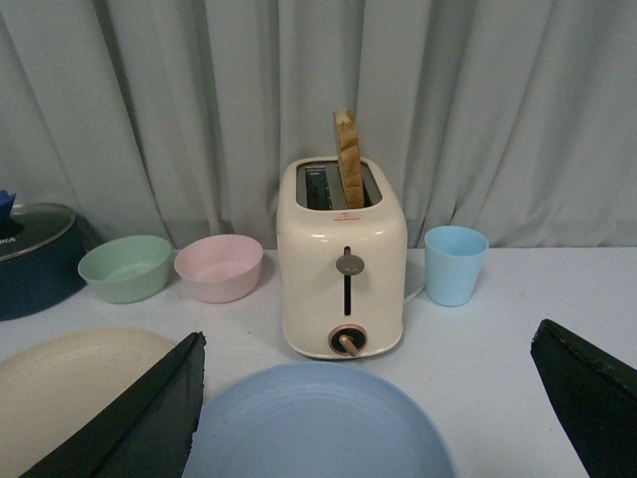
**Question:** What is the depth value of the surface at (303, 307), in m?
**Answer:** 0.389 metres.

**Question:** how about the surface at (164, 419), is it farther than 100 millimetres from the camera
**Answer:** Nope.

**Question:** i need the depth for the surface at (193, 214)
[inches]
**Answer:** 23.6 inches.

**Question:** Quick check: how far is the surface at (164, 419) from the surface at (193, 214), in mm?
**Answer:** 546 millimetres.

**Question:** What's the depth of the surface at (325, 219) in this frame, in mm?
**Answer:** 374 millimetres.

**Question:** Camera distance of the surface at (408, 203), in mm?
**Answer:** 576 millimetres.

